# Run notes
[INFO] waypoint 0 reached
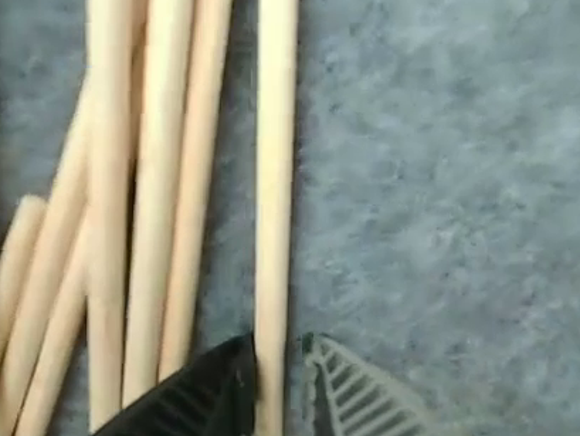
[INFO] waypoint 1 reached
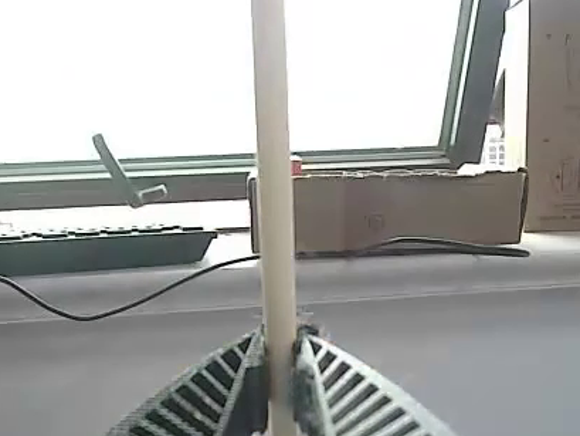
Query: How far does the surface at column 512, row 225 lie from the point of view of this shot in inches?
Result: ~16.7 inches
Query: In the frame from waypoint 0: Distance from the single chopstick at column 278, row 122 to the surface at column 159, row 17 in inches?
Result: ~0.9 inches
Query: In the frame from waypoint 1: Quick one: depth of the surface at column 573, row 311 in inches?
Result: ~18.4 inches
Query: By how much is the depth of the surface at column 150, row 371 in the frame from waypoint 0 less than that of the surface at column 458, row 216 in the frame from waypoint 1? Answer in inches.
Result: 11.7 inches
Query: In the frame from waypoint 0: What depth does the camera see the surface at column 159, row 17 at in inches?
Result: ~3.8 inches
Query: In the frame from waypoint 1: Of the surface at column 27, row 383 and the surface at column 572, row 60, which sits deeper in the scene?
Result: the surface at column 572, row 60
